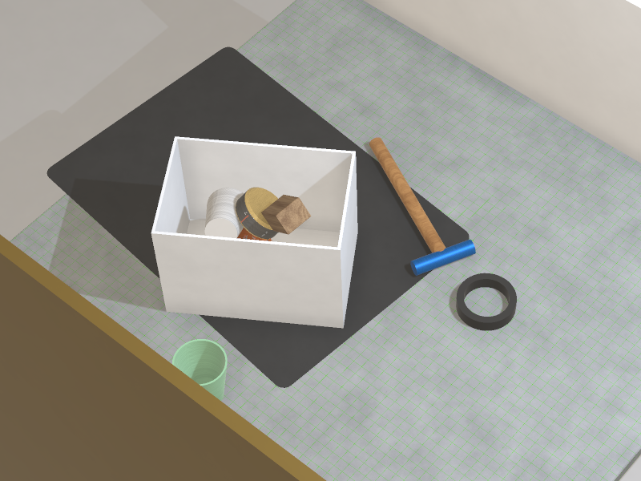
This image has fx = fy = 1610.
distance camera to the cup at (223, 213) (meters): 2.62
3D distance between point (185, 280) and the hammer at (420, 217) (meters): 0.43
the can at (253, 211) distance from lens (meters): 2.61
the can at (253, 211)–point (253, 43) distance (meters): 0.57
sensor-to-hammer at (420, 217) distance (meters): 2.78
point (185, 280) z distance from camera (meters): 2.63
point (398, 325) depth from viewpoint (meters): 2.68
